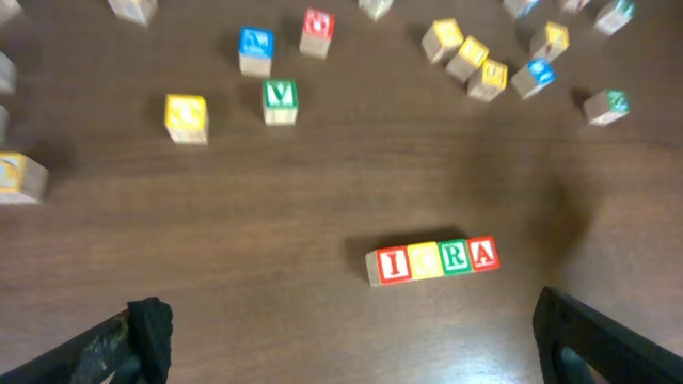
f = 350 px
- Identify the one nearer the gripper fingertips: the yellow block at (423,252) or the cube at (22,172). Tell me briefly.
- That would be the yellow block.
